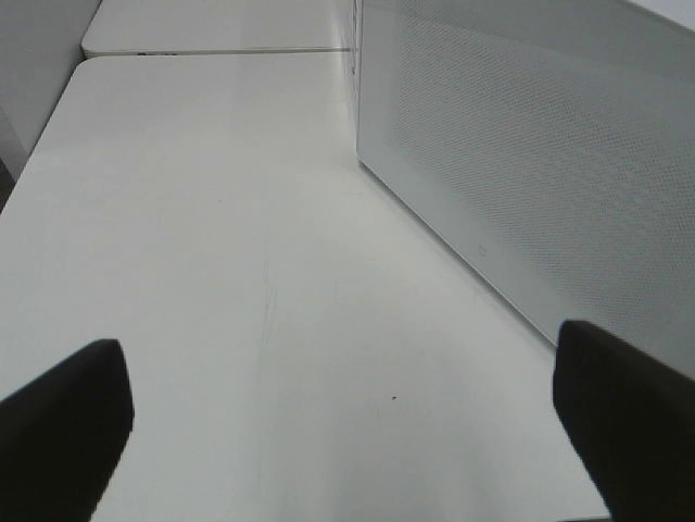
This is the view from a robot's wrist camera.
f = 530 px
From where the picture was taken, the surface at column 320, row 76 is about 651 millimeters away.
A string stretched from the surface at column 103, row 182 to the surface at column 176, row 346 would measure 213 millimeters.
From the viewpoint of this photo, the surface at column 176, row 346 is 416 millimeters away.
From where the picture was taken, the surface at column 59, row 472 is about 94 millimeters away.
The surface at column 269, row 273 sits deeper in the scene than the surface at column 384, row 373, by 60 millimeters.
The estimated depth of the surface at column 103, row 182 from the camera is 535 millimeters.
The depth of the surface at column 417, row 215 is 500 millimeters.
